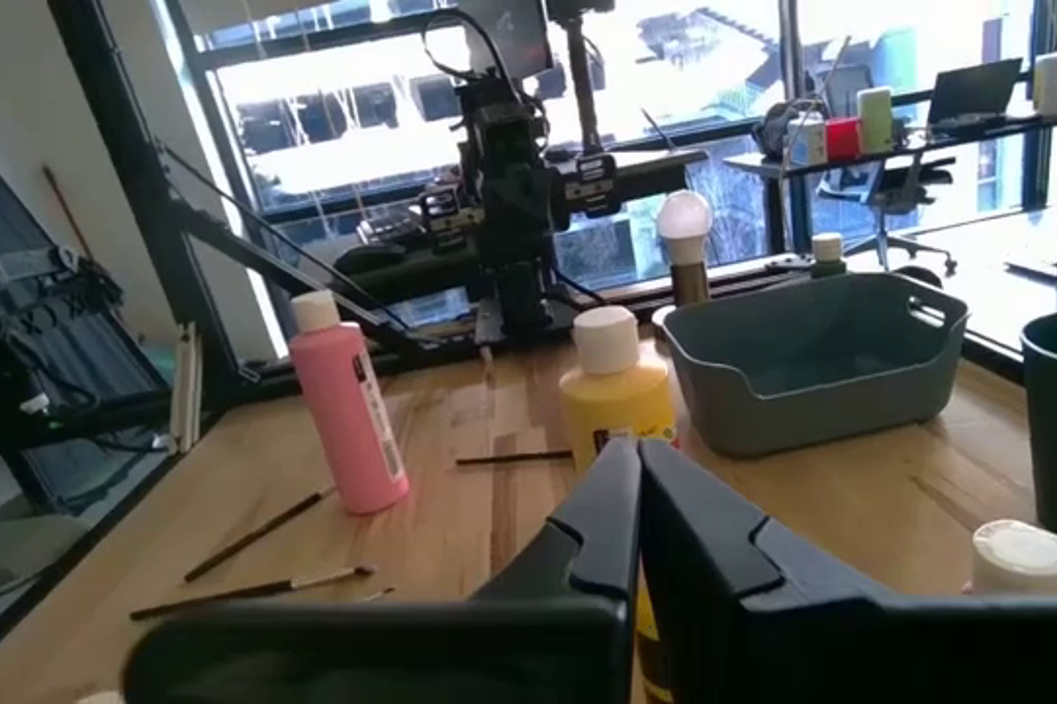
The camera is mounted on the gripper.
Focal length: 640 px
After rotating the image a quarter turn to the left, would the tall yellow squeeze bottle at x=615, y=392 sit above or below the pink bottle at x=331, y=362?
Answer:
Above.
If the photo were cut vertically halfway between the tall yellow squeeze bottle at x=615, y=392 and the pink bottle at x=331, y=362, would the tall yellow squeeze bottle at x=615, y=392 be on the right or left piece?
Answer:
Right.
